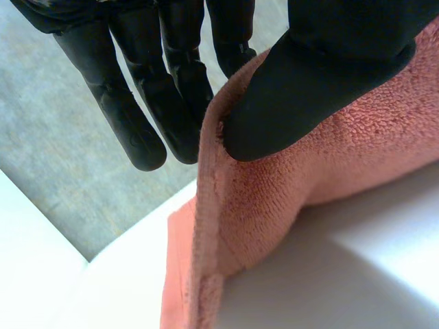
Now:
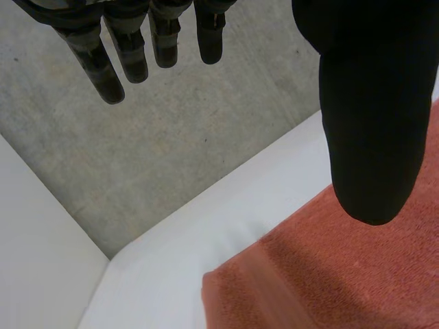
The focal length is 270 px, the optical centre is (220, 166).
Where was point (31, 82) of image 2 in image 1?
out of view
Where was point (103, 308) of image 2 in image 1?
out of view
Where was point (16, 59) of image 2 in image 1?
out of view
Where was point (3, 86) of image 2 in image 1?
out of view
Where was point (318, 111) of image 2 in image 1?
hidden
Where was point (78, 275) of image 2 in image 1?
out of view
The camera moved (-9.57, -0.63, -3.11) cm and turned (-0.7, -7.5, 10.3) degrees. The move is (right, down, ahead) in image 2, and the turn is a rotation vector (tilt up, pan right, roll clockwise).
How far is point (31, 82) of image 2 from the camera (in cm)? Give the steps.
Match in image 1: out of view, so can't triangulate
Estimated depth ≈ 57.3 cm
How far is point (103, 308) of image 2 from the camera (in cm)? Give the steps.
Match in image 1: out of view, so can't triangulate
Estimated depth ≈ 42.8 cm
